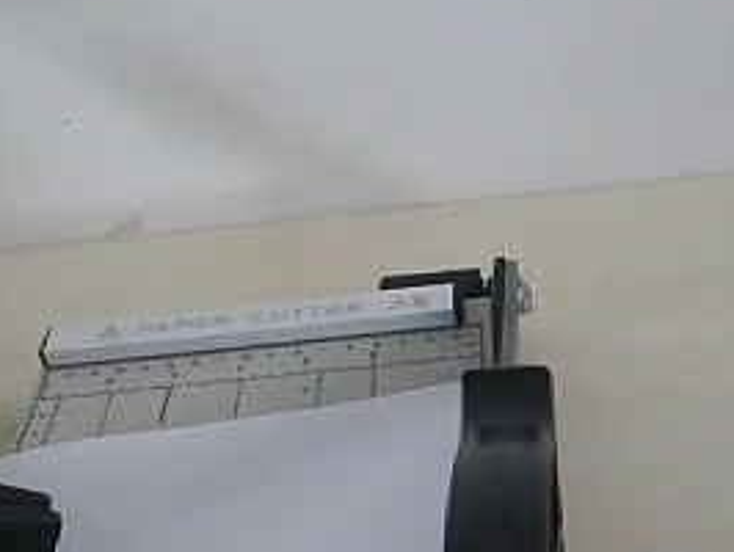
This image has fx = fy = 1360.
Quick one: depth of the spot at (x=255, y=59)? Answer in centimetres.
62.6 centimetres, roughly.
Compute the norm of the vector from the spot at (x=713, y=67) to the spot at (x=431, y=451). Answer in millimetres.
258 millimetres or so.
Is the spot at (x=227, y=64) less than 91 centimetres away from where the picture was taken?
yes
